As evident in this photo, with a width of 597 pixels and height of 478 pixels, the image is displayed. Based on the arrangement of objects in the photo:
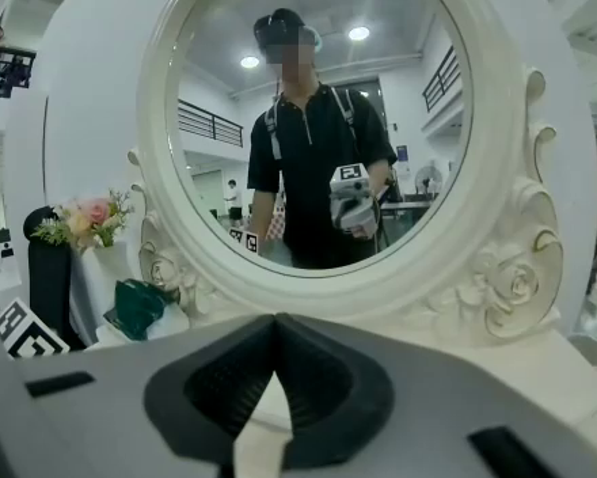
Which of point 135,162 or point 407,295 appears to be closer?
point 407,295

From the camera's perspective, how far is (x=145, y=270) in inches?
13.51

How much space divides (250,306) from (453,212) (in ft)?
0.89

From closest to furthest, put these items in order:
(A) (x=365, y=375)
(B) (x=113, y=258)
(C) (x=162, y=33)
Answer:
(A) (x=365, y=375), (C) (x=162, y=33), (B) (x=113, y=258)

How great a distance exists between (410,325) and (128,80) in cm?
65.3

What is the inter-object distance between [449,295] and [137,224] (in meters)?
0.50

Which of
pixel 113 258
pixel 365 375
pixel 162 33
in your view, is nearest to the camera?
pixel 365 375

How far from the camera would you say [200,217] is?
301mm

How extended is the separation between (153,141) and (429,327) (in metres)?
0.48

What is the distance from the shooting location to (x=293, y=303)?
0.831ft

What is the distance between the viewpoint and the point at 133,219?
0.32m

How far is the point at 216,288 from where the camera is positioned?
0.30 metres

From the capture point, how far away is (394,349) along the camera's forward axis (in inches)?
2.85

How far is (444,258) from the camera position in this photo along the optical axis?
0.655 ft

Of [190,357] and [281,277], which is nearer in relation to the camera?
[190,357]

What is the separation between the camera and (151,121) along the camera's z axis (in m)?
0.26

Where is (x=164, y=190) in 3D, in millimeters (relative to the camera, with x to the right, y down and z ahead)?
(-209, -72, 274)

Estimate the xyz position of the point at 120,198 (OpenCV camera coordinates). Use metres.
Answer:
(-0.324, -0.066, 0.286)

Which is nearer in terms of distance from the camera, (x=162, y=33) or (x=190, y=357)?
(x=190, y=357)

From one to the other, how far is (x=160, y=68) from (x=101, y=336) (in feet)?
1.67

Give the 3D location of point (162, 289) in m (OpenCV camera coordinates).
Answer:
(-0.229, 0.093, 0.304)

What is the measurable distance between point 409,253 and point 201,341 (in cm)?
22.2

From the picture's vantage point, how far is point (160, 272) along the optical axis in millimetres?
302
